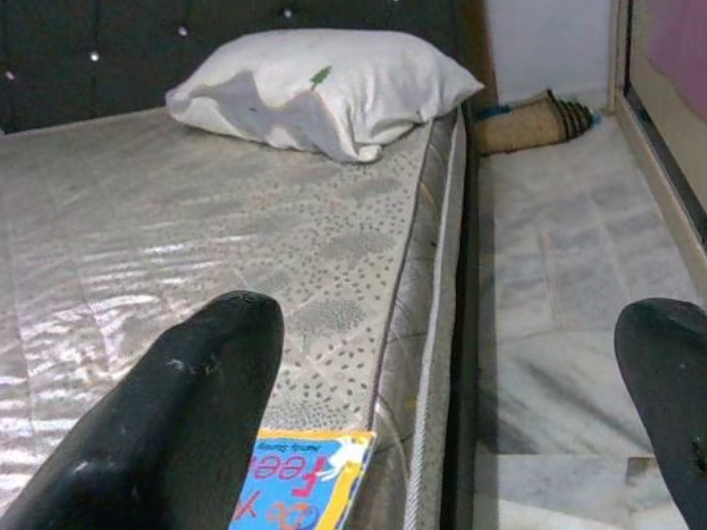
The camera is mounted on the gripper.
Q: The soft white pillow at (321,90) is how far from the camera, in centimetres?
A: About 93.3 centimetres
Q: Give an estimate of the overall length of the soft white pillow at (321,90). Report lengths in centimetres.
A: About 67.6 centimetres
